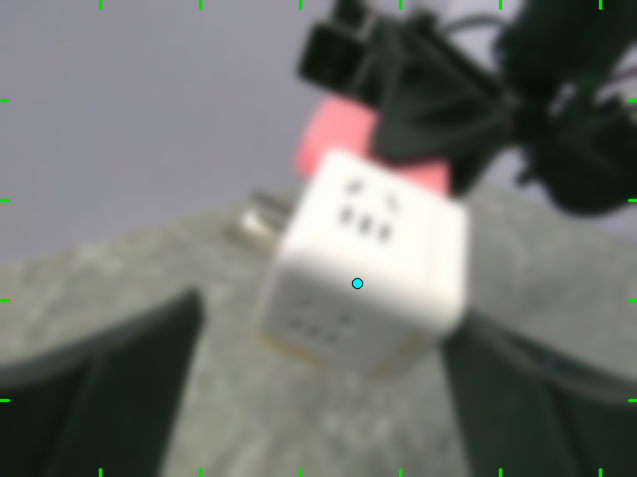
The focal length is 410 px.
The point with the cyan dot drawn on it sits 0.037 m from the gripper's fingertips.
